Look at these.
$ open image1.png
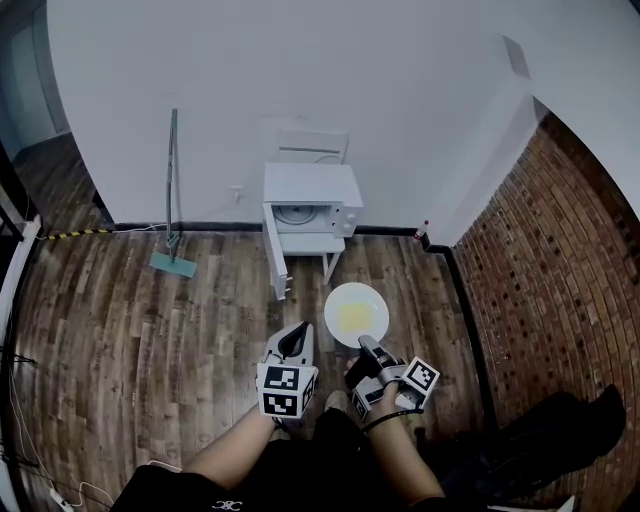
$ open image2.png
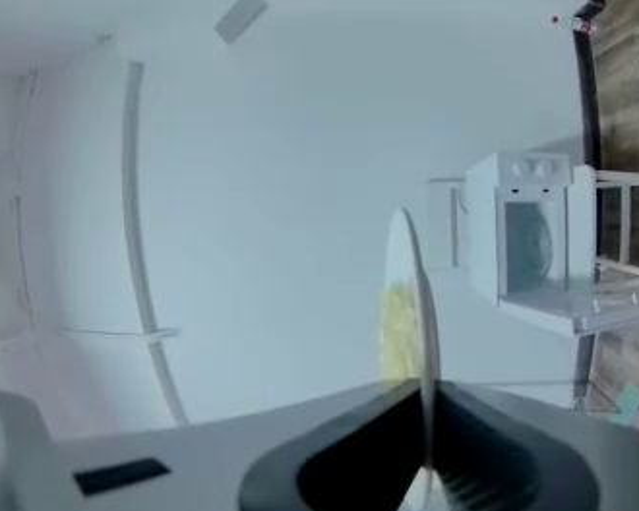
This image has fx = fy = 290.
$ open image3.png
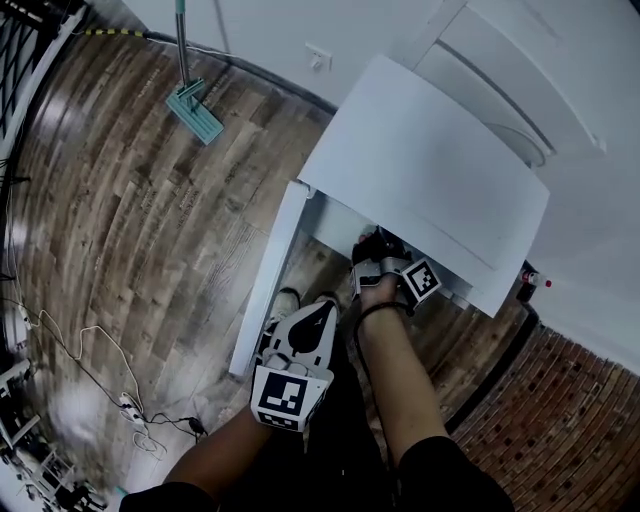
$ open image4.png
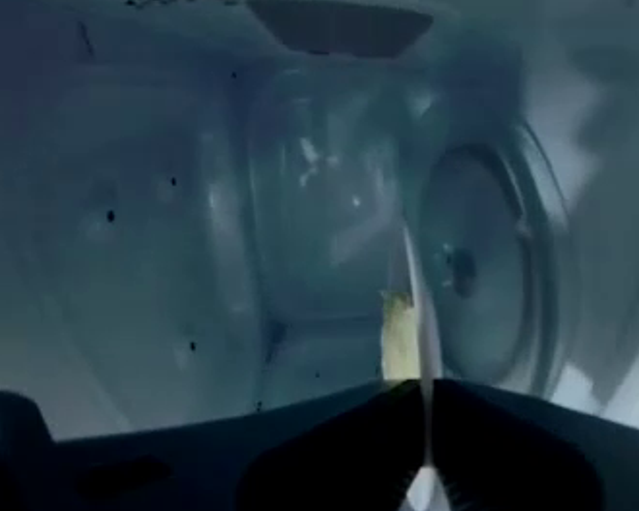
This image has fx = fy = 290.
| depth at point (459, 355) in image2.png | 1094 mm. |
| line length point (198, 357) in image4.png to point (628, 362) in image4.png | 261 mm. |
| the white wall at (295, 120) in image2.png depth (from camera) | 1094 mm. |
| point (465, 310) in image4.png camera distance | 191 mm. |
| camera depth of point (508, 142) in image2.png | 918 mm. |
